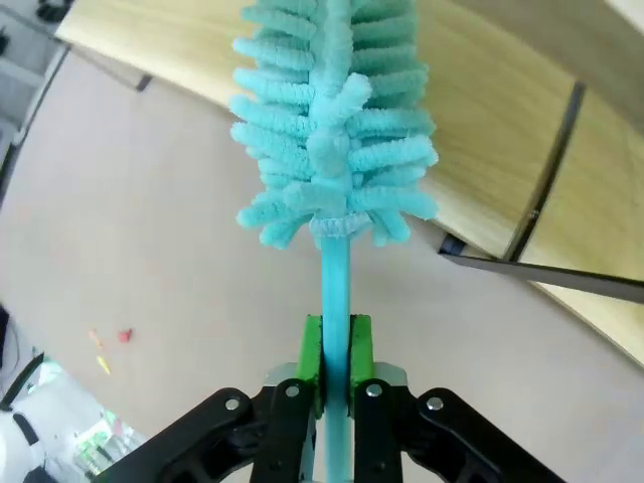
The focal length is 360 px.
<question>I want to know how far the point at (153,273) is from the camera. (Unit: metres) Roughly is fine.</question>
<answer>roughly 0.39 m</answer>
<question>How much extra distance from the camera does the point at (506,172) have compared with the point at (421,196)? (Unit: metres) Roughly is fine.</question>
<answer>roughly 0.08 m</answer>
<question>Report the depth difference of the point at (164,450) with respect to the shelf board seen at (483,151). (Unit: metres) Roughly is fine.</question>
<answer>roughly -0.12 m</answer>
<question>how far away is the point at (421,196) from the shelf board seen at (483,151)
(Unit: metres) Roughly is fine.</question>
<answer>roughly 0.12 m</answer>
